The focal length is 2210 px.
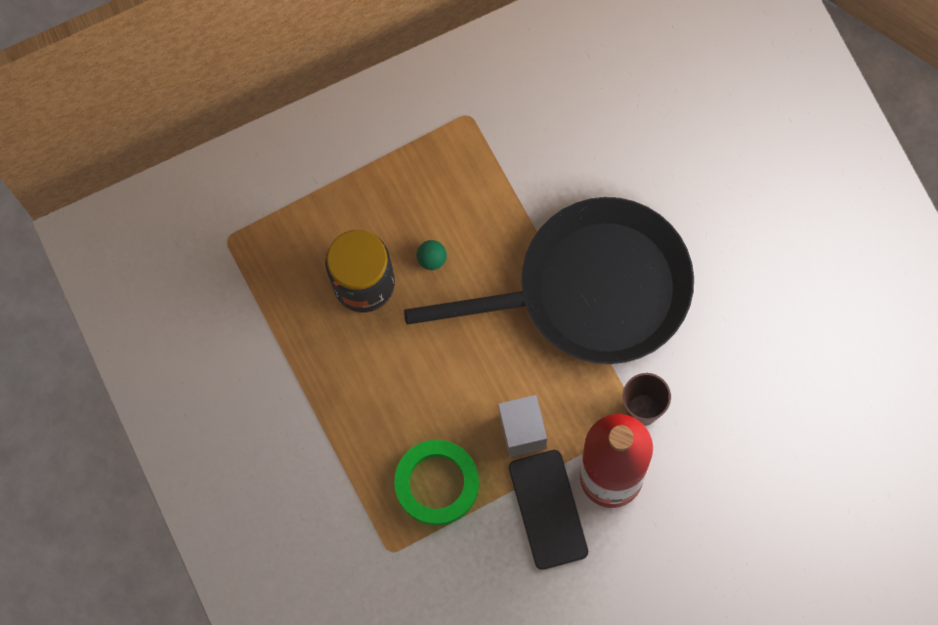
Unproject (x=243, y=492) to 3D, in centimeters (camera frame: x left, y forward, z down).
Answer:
(31.2, 306.7, 25.0)

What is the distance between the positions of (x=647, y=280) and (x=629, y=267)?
3.2cm

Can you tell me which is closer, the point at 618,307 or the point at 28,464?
the point at 618,307

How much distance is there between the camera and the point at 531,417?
2996 millimetres

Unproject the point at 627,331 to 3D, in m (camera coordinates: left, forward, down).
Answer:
(-0.222, 3.101, 0.027)

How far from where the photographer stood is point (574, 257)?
3.127 metres

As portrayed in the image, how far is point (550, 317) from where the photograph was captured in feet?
10.197

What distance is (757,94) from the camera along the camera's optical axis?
3.182 metres

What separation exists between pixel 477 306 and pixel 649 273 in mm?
254

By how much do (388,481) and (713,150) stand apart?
663 millimetres

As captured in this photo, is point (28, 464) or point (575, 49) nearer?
point (575, 49)

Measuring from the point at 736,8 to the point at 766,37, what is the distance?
62mm

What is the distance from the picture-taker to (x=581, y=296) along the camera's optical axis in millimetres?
3114

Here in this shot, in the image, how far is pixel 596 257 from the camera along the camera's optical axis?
10.258ft

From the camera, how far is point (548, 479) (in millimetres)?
3051

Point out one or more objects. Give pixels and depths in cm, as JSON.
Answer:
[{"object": "bottle", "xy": [616, 460], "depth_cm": 279.1}, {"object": "pan", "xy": [596, 282], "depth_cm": 311.8}]

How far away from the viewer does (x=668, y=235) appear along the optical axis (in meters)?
3.102
